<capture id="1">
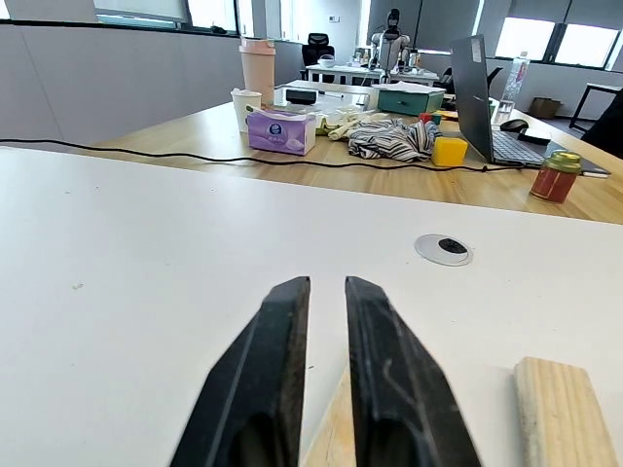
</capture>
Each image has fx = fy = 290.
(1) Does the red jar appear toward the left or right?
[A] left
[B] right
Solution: B
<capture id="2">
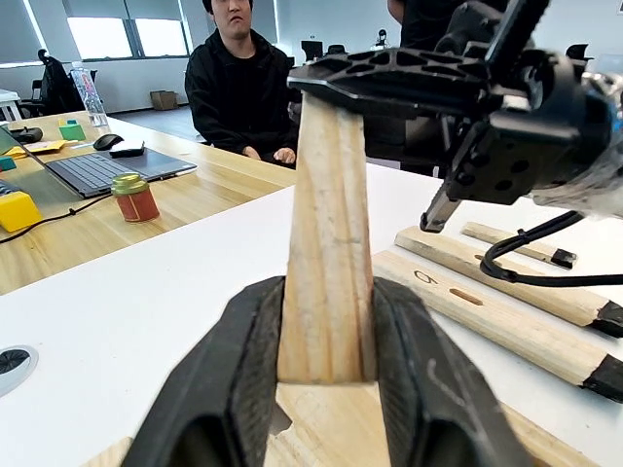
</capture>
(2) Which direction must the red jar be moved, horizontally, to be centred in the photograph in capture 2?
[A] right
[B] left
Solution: A
